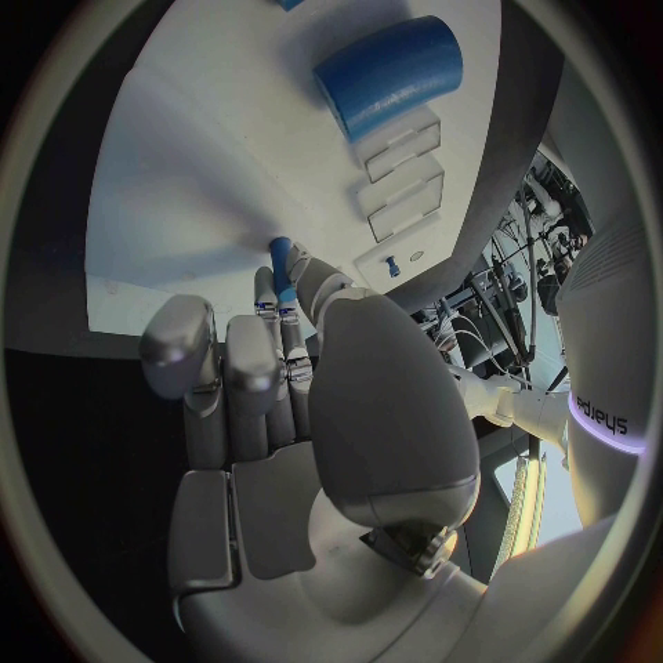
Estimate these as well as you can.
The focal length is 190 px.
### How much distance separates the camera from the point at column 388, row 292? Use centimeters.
36.2

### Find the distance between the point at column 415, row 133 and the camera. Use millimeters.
81

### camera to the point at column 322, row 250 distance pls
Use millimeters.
179

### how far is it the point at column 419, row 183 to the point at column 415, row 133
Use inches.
1.3

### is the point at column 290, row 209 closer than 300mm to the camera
Yep

